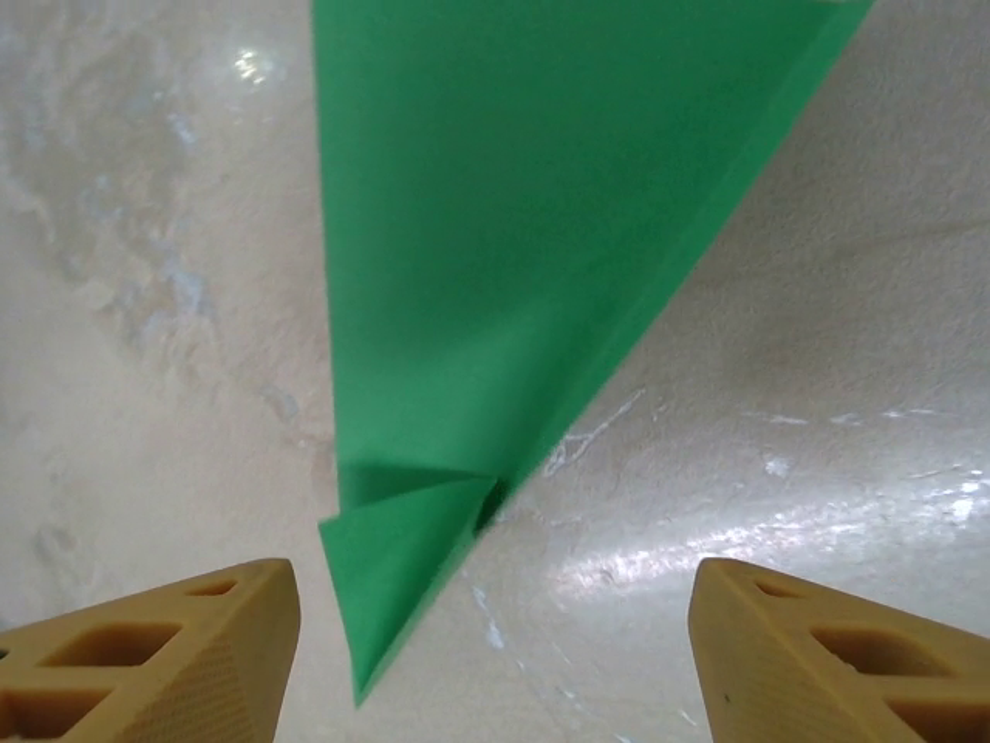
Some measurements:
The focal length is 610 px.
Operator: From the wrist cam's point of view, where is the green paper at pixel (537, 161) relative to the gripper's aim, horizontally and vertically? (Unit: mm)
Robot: right: 8 millimeters and up: 54 millimeters
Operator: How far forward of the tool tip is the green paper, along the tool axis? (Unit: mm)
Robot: 64 millimeters
